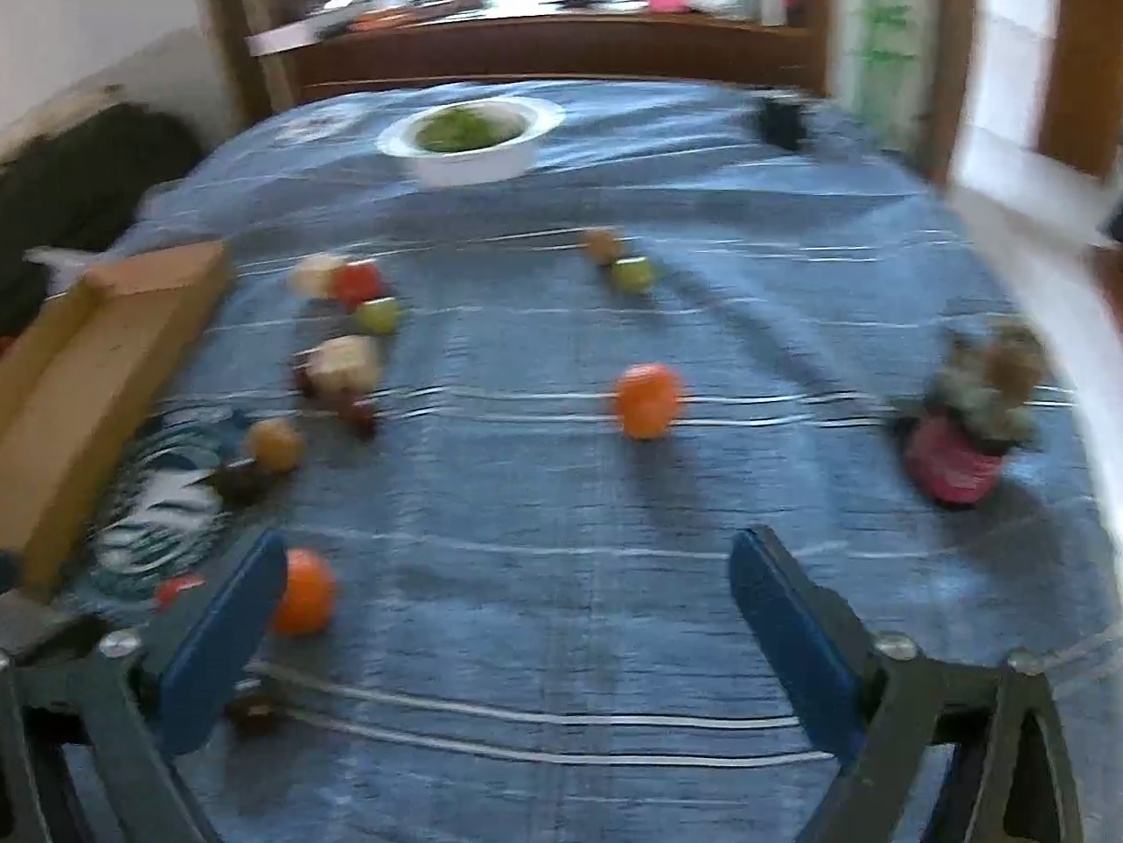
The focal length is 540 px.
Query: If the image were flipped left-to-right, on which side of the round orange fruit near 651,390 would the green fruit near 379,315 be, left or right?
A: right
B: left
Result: A
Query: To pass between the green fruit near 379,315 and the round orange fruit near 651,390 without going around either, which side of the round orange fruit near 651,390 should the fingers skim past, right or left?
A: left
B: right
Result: A
